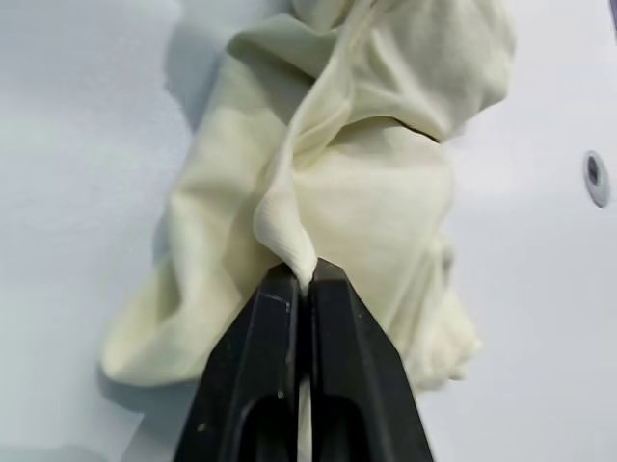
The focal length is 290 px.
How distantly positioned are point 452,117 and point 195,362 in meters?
0.159

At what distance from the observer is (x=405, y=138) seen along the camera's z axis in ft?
0.435

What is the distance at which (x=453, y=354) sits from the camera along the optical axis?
0.135 metres

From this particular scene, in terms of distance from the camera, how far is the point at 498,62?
14.9 cm

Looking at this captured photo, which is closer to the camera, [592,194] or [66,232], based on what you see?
[66,232]

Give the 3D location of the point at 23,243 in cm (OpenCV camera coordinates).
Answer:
(-8.7, -0.1, 8.8)

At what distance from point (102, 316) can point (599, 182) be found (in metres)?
0.416

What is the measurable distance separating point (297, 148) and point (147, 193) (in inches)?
2.26

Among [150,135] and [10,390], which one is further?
[150,135]

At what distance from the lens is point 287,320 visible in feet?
0.220

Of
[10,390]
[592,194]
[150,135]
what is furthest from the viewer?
[592,194]

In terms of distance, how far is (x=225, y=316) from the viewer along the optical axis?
94 mm

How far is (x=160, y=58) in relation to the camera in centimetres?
11.4

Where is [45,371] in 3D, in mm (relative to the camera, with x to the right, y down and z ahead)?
(-79, 37, 87)

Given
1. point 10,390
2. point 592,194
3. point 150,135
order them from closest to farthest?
point 10,390
point 150,135
point 592,194

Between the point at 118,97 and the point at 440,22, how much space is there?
0.449 ft

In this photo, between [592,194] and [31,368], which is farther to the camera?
[592,194]

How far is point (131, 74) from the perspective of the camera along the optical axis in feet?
0.354

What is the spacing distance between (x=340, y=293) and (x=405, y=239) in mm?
53

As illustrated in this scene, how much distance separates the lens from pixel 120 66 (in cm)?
10.7

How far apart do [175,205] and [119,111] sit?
43 millimetres

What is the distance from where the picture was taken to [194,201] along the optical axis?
10.1 cm

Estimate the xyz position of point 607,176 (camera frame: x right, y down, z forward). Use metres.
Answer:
(0.316, -0.074, 0.304)
